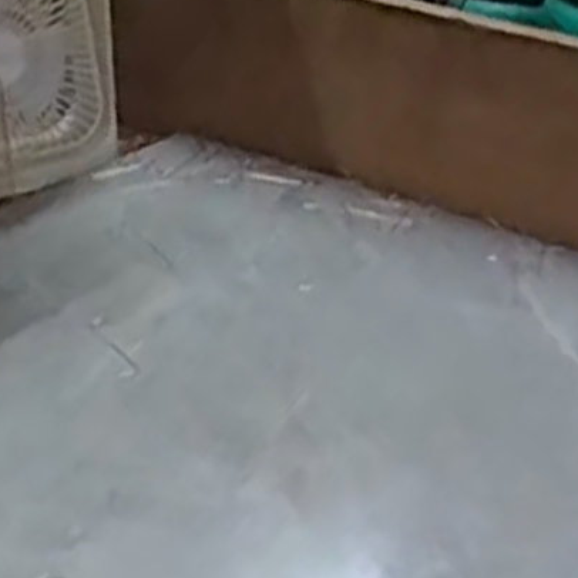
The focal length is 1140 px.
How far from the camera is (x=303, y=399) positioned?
63.2 cm

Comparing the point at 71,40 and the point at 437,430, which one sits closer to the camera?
the point at 437,430

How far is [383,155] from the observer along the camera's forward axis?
0.921 meters

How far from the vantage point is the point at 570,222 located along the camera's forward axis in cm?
85.2

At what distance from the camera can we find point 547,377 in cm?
66.5

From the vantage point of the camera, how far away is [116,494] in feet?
1.820

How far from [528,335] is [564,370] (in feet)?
0.146

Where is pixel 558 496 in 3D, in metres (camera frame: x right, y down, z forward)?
(0.137, 0.105, 0.567)

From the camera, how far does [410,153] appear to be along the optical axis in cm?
90.6

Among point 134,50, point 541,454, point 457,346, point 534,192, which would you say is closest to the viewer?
point 541,454

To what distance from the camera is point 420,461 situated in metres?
0.585

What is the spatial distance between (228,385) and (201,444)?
0.056 metres

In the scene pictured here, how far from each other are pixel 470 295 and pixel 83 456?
0.950ft

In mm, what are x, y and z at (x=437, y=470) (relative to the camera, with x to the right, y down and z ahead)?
(77, 93, 579)

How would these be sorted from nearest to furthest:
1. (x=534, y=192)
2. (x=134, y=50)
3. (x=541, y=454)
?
(x=541, y=454) < (x=534, y=192) < (x=134, y=50)

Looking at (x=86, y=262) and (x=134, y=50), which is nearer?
(x=86, y=262)

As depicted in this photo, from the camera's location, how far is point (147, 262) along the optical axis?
0.769 m

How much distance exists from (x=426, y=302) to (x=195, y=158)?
285 millimetres

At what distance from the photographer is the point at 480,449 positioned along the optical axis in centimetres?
59.6

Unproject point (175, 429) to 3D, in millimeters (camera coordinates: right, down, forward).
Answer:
(-60, 75, 609)

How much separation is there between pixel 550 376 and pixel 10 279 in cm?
35.0

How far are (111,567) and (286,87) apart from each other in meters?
0.514

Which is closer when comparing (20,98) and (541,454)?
(541,454)
